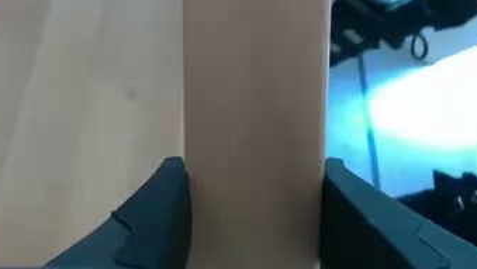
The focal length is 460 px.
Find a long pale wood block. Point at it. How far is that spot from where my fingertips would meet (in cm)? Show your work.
Where the fingertips would meet: pixel (251, 179), depth ~ 11.0 cm
Long pale wood block: pixel (255, 26), depth ~ 10.0 cm
Ahead = object depth - fingertip depth = 10.0 - 11.0 = -1.0 cm
Right of the fingertips ~ 0.0 cm
Down from the fingertips ~ -3.5 cm
Total distance = sqrt(ahead**2 + right**2 + down**2) = sqrt((-1.0)**2 + 0.0**2 + (-3.5)**2) = 3.6 cm
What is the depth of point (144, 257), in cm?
6.0
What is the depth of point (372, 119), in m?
2.524
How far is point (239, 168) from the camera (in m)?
0.105
